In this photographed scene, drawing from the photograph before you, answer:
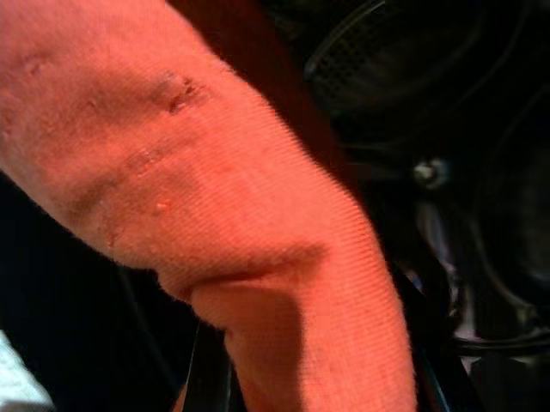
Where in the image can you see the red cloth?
[223, 214]

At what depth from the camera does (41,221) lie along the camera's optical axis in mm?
182

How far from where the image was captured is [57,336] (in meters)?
0.193

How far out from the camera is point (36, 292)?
0.189 meters

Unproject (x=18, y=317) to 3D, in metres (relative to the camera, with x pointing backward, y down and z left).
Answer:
(-0.184, 0.062, 0.140)

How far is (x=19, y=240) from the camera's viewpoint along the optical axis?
177mm

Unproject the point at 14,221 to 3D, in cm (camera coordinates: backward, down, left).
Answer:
(-17.1, 0.8, 13.2)

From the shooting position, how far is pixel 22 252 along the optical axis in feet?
0.590

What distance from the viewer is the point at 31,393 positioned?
0.573ft

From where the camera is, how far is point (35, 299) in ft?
0.619

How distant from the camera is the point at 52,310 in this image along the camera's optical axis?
19.4cm
